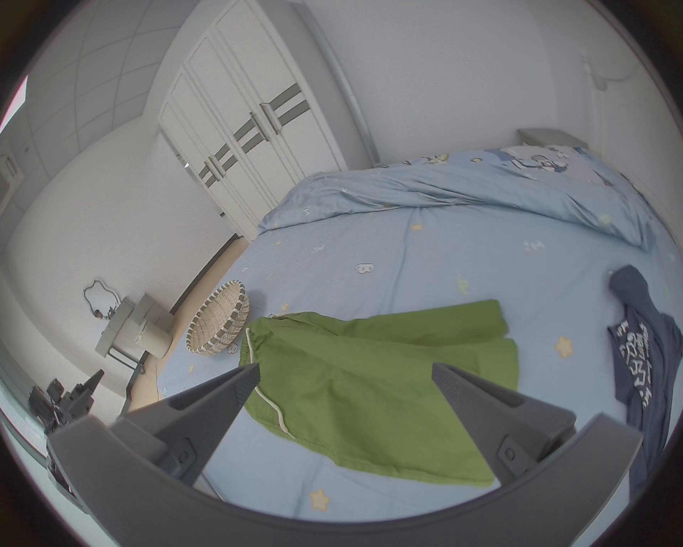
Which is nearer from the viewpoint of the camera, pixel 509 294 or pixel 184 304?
pixel 509 294

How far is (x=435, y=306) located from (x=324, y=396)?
25.3 centimetres

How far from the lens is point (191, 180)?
243.4 cm

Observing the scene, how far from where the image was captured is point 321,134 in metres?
0.961

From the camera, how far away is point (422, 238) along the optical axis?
455 millimetres

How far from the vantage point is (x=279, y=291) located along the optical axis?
1.849 ft

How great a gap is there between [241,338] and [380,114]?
1.664m

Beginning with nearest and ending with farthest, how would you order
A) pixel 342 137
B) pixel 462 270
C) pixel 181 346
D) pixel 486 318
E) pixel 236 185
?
pixel 486 318, pixel 462 270, pixel 181 346, pixel 342 137, pixel 236 185

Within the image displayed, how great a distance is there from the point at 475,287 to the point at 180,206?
371.7 cm

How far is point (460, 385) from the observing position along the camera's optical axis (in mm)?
63

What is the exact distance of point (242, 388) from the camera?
74 millimetres

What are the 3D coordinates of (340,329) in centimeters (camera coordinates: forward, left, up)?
(34.5, -0.1, -10.4)

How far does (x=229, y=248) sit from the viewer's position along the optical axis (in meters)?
3.232

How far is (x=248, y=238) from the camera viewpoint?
206.2cm

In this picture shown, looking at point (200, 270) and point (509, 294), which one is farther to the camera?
point (200, 270)

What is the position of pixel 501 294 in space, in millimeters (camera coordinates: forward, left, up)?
(269, -293, -36)

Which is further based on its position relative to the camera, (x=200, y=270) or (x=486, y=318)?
(x=200, y=270)

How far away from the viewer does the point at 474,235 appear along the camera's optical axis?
0.383m

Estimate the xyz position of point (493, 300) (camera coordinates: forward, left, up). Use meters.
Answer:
(0.245, -0.248, -0.042)

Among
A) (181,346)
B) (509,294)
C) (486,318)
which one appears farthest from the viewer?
(181,346)

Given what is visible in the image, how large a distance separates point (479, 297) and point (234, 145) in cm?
175.4

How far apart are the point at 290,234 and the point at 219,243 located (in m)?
2.995

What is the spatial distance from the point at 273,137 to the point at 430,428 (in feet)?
5.082
